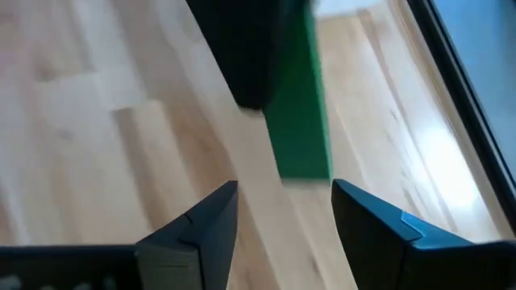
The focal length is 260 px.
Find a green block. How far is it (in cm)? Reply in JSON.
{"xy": [294, 112], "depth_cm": 10.8}
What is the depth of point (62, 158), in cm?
21.6
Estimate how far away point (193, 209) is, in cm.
7.8
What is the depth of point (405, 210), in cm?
30.5
